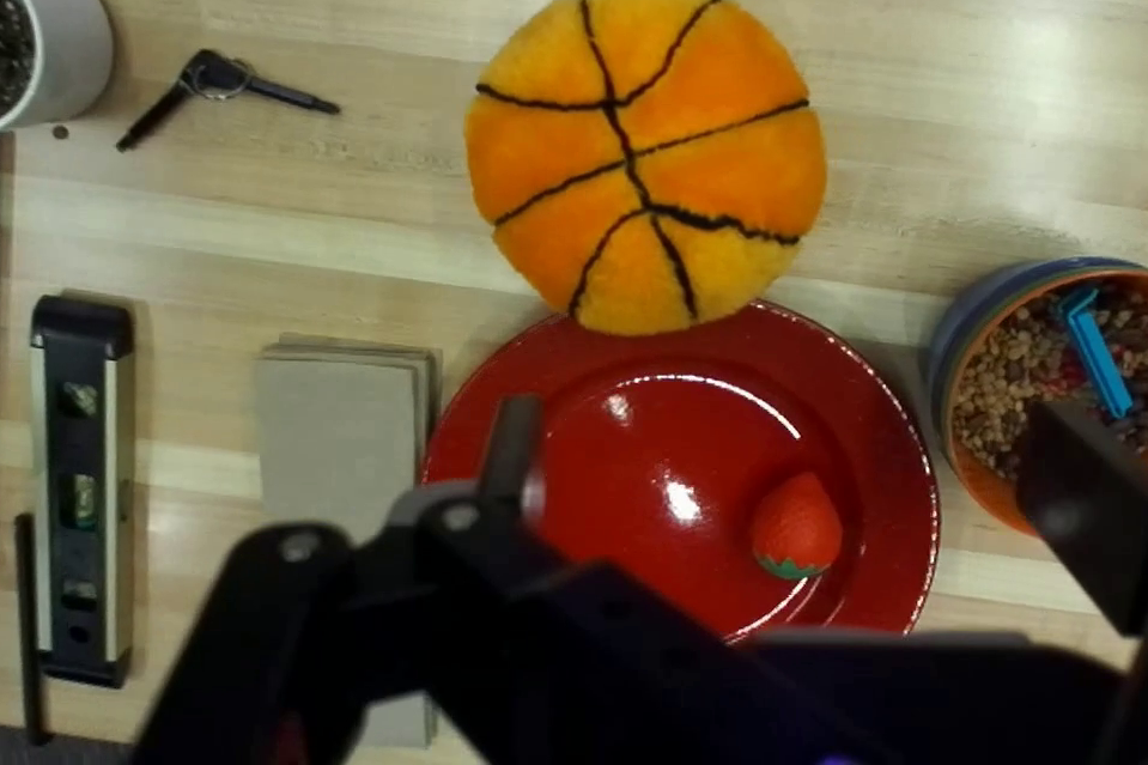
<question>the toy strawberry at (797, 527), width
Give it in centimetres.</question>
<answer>That'd be about 4.6 centimetres.</answer>
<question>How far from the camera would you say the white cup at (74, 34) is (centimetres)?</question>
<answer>I'd estimate 36.4 centimetres.</answer>
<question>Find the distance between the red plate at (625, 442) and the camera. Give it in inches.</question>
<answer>Depth: 17.1 inches.</answer>
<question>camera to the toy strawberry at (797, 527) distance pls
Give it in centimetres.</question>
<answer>41.5 centimetres, roughly.</answer>
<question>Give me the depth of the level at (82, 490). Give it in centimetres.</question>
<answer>Looks like 44.6 centimetres.</answer>
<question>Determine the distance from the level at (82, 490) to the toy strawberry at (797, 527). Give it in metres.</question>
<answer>Best guess: 0.359 metres.</answer>
